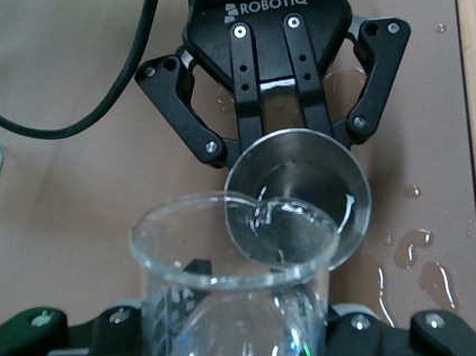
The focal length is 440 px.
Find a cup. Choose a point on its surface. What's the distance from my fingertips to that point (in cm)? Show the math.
Where the fingertips would meet: pixel (243, 281), depth ≈ 16.4 cm
Cup: pixel (261, 301), depth ≈ 10.1 cm
Forward = object depth - fingertip depth = 10.1 - 16.4 = -6.3 cm
Right of the fingertips ≈ 0.8 cm
Down from the fingertips ≈ -1.8 cm
Distance = √(forward² + right² + down²) = √((-6.3)² + 0.8² + (-1.8)²) = 6.6 cm
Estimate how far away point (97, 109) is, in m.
0.229
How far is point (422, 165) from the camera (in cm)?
26.9
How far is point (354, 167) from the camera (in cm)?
15.6
